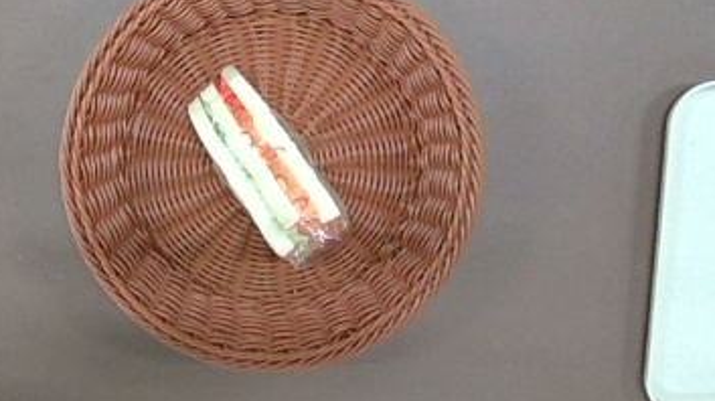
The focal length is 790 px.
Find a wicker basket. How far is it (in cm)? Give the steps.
Location: (351, 61)
Edges: (125, 309), (421, 12)
Apparent span = sqrt((421 - 125)**2 + (309 - 12)**2) = 419 px
Real span ~ 29.1 cm
Depth = focal length * real span / apparent span = 790 * 29.1 / 419 = 54.9 cm
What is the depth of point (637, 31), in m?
0.583
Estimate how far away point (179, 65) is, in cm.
57.8
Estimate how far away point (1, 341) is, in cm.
62.7
